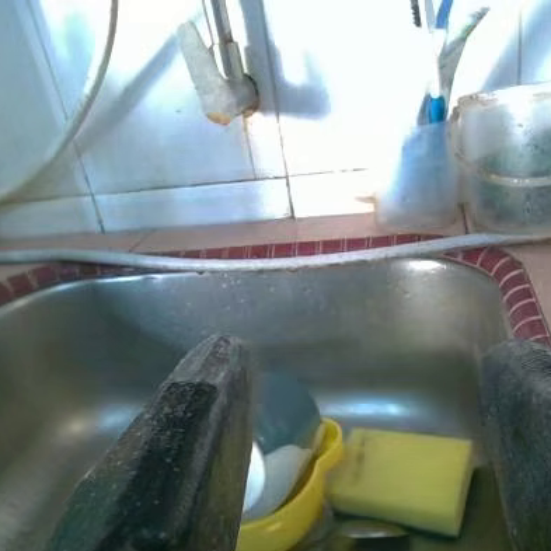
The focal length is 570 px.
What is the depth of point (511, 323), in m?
0.32
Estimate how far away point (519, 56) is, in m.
0.43
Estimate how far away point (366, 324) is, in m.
0.45
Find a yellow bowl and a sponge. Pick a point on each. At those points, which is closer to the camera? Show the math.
Yellow bowl: at (265, 539), depth ≈ 34.8 cm
Sponge: at (405, 477), depth ≈ 39.4 cm
Depths: 34.8 < 39.4
Answer: yellow bowl
